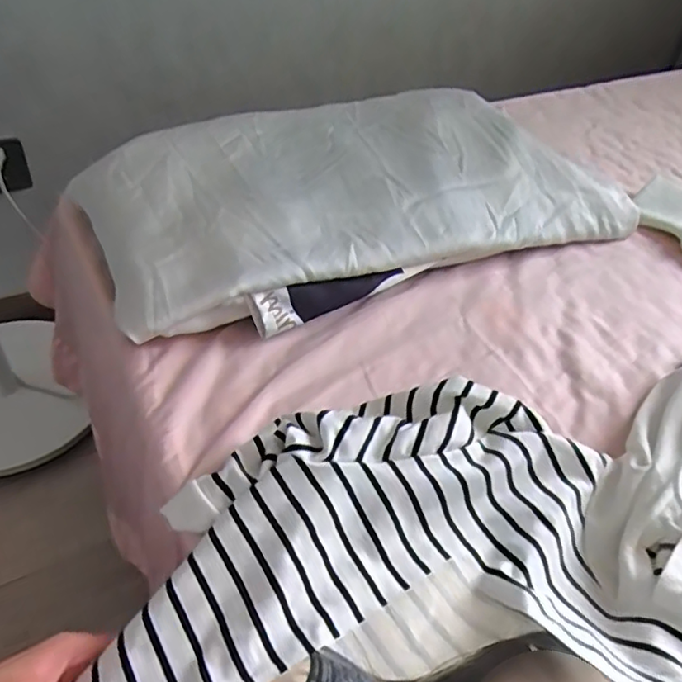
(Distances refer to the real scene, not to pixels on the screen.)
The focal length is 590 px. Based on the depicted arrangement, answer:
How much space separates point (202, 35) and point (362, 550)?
0.993m

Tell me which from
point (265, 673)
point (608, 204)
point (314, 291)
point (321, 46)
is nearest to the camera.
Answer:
point (265, 673)

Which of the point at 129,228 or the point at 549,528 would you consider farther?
the point at 129,228

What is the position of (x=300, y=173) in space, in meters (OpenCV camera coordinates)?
(-0.042, -0.177, 0.627)

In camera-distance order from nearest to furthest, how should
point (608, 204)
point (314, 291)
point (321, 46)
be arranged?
point (314, 291), point (608, 204), point (321, 46)

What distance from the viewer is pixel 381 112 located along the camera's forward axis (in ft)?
2.426

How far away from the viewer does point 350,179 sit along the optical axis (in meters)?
0.630

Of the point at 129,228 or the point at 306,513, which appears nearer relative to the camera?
the point at 306,513

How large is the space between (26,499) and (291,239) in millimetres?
716

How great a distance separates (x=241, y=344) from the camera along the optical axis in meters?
0.528

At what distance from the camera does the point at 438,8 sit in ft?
4.160

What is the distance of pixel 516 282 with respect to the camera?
645 mm

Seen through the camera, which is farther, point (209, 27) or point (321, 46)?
point (321, 46)

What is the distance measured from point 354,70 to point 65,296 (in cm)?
86.7

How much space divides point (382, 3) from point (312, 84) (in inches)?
8.48

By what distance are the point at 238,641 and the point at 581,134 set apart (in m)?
0.881

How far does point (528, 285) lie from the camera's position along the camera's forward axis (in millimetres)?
643

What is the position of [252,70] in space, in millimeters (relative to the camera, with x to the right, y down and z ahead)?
(-182, -556, 1220)

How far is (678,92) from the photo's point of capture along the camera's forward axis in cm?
111.5

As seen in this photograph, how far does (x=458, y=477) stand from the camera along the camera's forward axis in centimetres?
41.9

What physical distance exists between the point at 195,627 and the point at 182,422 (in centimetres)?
16.0

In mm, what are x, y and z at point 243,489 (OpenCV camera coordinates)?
(-65, 99, 398)

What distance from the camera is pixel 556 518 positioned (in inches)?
16.54
